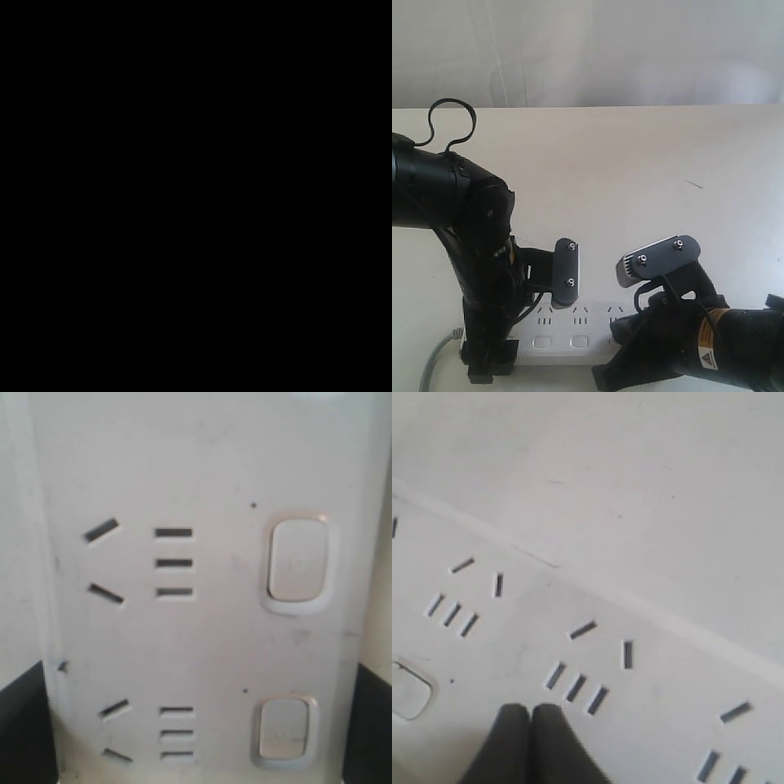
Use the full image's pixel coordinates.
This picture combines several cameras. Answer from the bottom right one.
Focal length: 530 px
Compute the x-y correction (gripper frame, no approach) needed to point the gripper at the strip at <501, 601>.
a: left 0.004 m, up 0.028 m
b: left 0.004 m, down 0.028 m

a

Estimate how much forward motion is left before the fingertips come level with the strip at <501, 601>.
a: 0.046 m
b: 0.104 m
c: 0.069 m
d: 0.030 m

d

